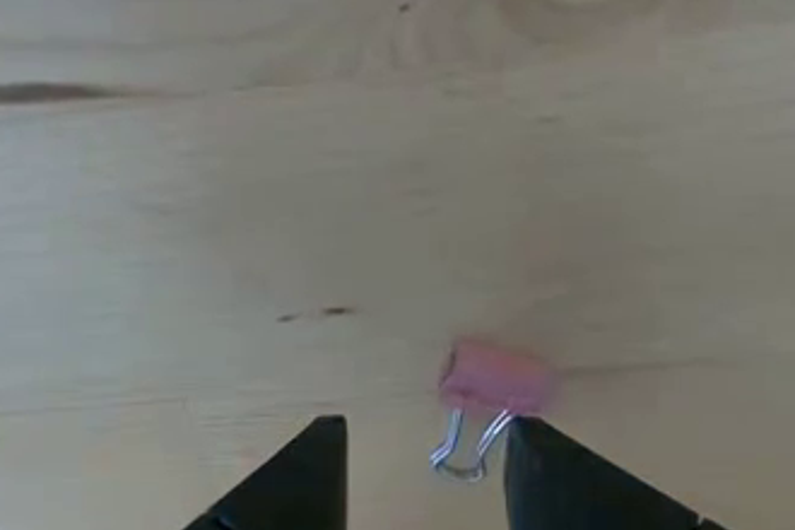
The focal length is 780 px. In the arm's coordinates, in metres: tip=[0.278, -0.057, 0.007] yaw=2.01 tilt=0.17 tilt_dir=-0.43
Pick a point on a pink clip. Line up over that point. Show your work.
Pink clip: pixel (490, 386)
Going straight down, the gripper lands at: (435, 397)
Error right in the image ~ 0.008 m
Error up in the image ~ 0.002 m
Image right, in the arm's axes = (cos(yaw), sin(yaw)) = (cos(2.01), sin(2.01)) = (-0.425, 0.905)
Image up, in the arm's axes = (-sin(yaw), cos(yaw)) = (-0.905, -0.425)
Move = error right * image right + error up * image up = 0.008 * (-0.425, 0.905) + 0.002 * (-0.905, -0.425) = (-0.005, 0.006) m
New position = tip + move = (0.278, -0.057) + (-0.005, 0.006) = (0.273, -0.051) m
Distance to move = sqrt((-0.005)**2 + 0.006**2) = 0.008 m
Lined up already (within 0.02 m)? 0.008 < 0.02, so yes
